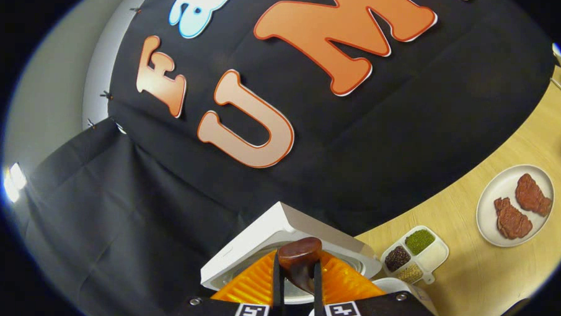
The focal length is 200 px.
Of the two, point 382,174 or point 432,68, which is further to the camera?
point 382,174

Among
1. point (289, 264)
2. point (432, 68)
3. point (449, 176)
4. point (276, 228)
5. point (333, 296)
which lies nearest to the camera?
point (333, 296)

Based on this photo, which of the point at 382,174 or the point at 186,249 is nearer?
the point at 382,174

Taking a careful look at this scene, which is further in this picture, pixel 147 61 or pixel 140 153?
pixel 140 153

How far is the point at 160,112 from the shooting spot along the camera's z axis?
24.35 inches

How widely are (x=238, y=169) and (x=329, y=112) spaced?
36.9 cm

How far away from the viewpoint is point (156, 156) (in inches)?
27.55

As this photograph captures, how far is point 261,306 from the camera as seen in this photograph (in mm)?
65

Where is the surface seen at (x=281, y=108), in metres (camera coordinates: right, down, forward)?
(0.002, -0.142, 0.488)

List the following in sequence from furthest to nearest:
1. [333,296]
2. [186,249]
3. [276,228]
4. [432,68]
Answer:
1. [186,249]
2. [432,68]
3. [276,228]
4. [333,296]

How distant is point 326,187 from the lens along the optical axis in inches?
22.80

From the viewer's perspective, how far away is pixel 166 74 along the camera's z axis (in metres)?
0.52

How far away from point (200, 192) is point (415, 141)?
79.3cm

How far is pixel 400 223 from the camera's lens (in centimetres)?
49.0

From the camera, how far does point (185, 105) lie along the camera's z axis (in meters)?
0.57

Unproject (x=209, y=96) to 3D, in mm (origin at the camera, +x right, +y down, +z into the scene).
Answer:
(-210, -202, 527)

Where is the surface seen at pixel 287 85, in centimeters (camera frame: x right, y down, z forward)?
(1.5, -19.6, 44.3)

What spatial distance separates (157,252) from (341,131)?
2.966ft

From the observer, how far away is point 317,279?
0.304 ft

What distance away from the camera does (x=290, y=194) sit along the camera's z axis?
64.1 centimetres

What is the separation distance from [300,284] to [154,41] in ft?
2.57

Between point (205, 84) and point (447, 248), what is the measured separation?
2.565 ft

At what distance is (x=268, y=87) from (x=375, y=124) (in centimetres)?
27.9
